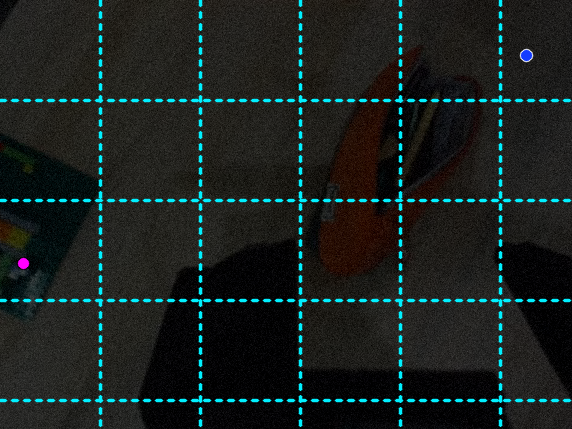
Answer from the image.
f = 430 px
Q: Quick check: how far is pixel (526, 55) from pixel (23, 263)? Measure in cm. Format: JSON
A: {"value_cm": 57.9}
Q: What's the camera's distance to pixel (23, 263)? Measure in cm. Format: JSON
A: {"value_cm": 44.1}
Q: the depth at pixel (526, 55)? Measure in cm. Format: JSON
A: {"value_cm": 48.0}
